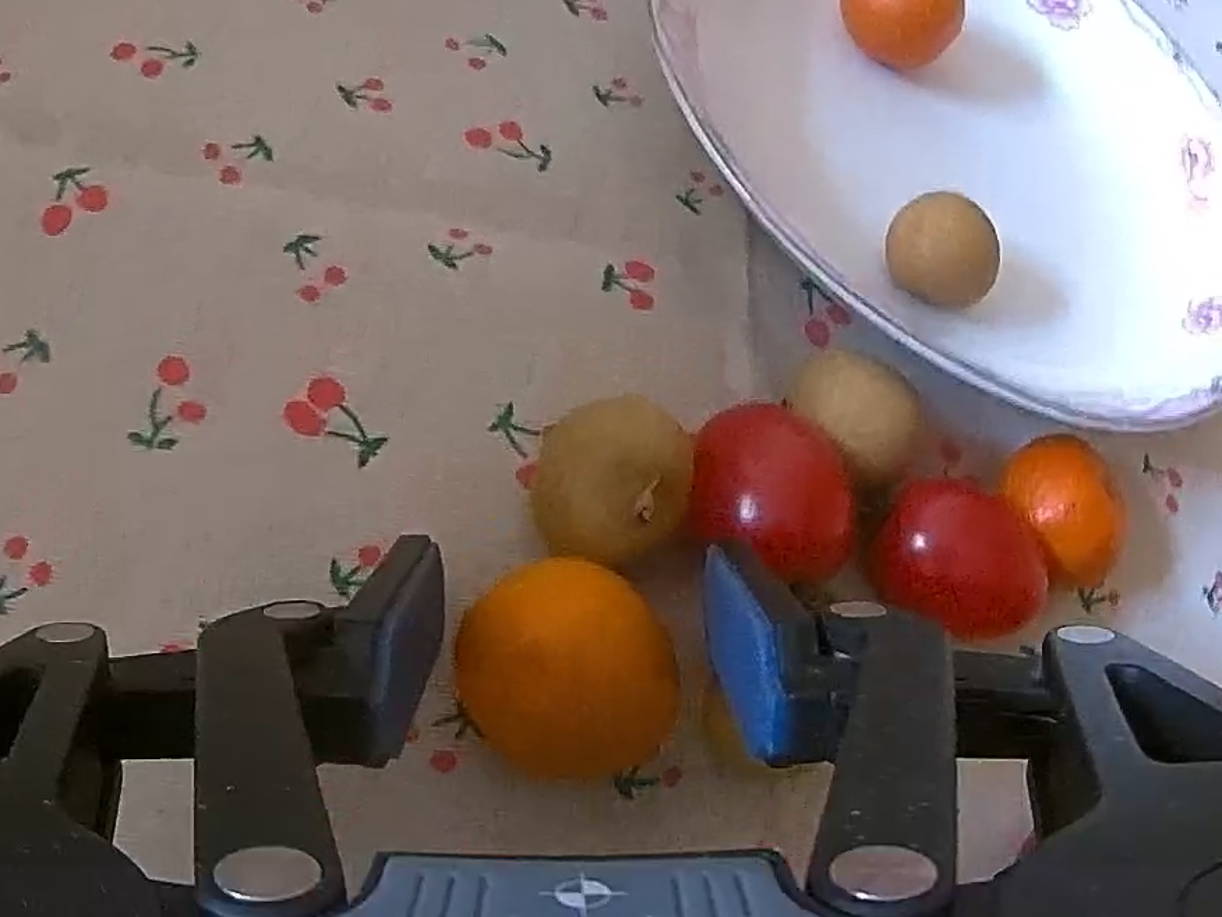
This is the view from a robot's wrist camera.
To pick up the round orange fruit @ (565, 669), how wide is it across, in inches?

1.2

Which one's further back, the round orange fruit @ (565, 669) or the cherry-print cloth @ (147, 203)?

cherry-print cloth

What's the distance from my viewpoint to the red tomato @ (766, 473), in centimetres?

17.3

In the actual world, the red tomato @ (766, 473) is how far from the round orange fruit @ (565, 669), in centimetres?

4.9

